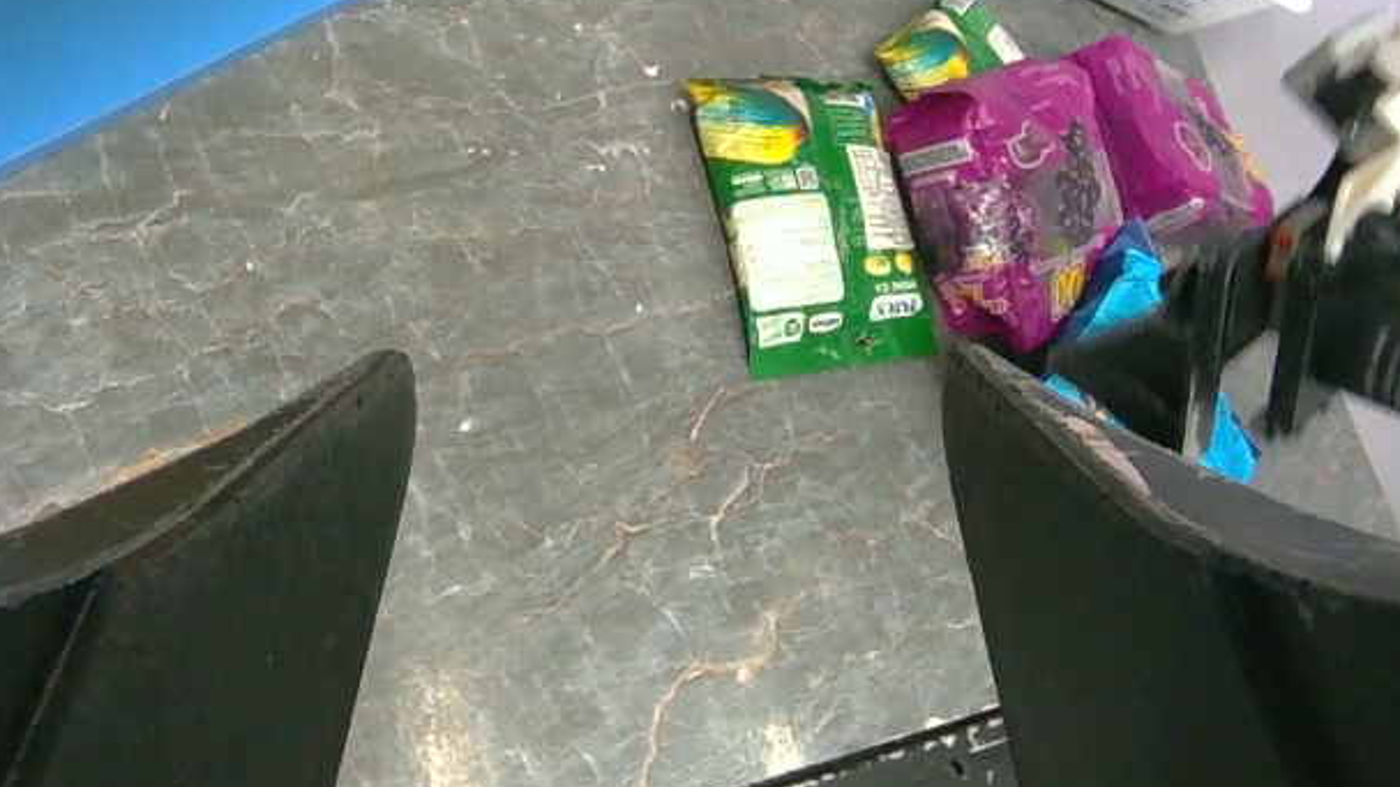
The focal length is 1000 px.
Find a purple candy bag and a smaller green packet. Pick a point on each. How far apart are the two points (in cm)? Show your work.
Purple candy bag: at (999, 153), depth ~ 54.9 cm
Smaller green packet: at (838, 312), depth ~ 52.6 cm
Gap across the image ~ 12.7 cm
Depth gap = 54.9 - 52.6 = 2.3 cm
Straight-line distance = sqrt(gap across the image**2 + depth gap**2) = sqrt(12.7**2 + 2.3**2) = 12.9 cm
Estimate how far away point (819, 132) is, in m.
0.55
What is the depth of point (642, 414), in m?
0.46
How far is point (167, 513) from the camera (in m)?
0.09
